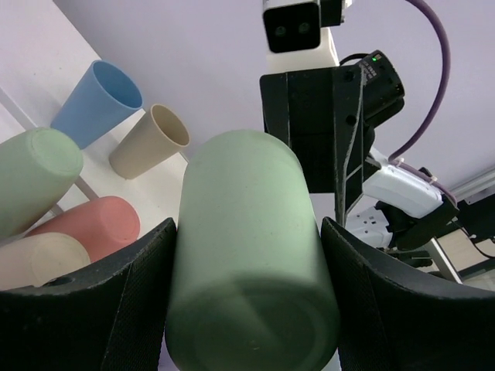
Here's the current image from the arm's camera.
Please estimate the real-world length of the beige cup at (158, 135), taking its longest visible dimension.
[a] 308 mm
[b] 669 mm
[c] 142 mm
[c]
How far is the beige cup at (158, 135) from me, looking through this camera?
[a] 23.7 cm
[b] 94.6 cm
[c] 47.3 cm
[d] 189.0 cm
[c]
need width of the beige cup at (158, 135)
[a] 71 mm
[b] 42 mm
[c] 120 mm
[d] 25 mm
[a]
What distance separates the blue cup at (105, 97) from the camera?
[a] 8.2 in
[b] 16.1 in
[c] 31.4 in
[b]
